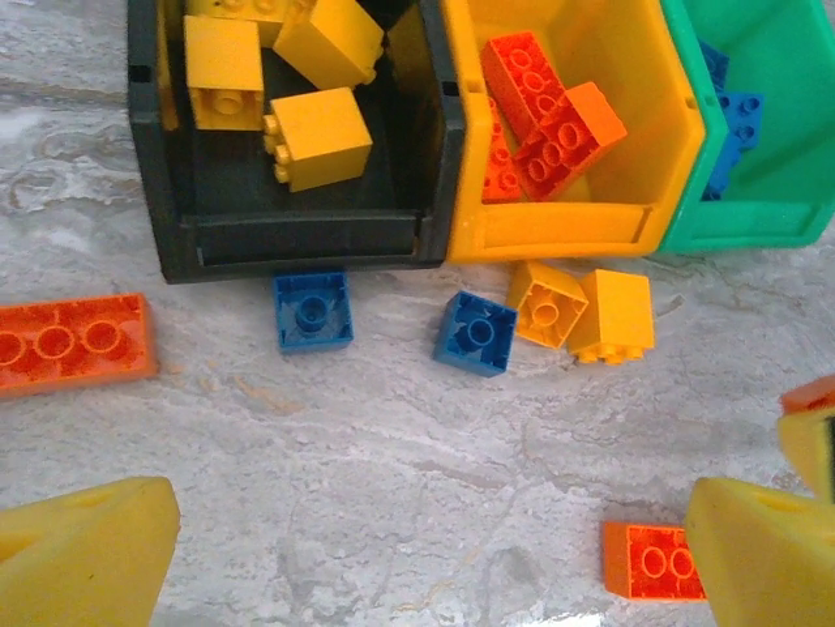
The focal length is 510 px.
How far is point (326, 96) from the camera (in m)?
0.239
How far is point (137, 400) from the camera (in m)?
0.215
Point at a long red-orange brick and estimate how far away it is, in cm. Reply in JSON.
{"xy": [72, 342], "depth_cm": 19.4}
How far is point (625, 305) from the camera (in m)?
0.259
